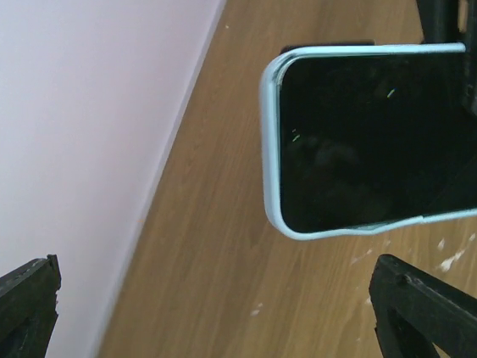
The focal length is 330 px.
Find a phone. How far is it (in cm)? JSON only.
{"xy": [372, 143], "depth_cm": 13.4}
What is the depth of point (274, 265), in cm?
42.6
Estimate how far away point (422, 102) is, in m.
0.135
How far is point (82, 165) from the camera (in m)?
0.528
